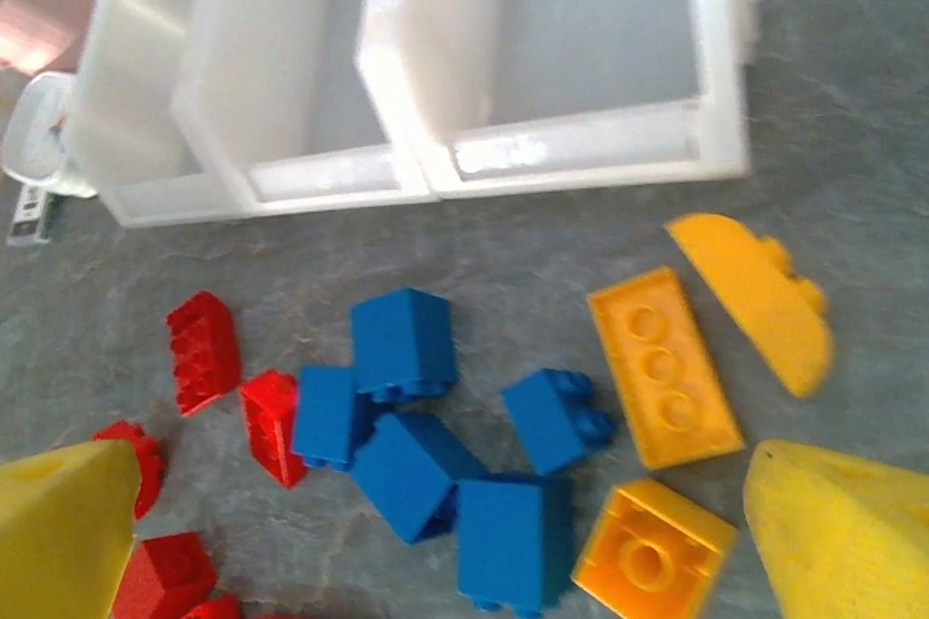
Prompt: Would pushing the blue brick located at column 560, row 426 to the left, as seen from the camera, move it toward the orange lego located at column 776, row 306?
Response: no

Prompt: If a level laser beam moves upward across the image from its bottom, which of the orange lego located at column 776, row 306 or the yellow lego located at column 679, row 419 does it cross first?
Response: the yellow lego

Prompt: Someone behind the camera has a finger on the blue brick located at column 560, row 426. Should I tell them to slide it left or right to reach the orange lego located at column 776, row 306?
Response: right

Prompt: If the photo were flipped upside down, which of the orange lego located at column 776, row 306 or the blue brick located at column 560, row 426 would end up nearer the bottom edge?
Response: the orange lego

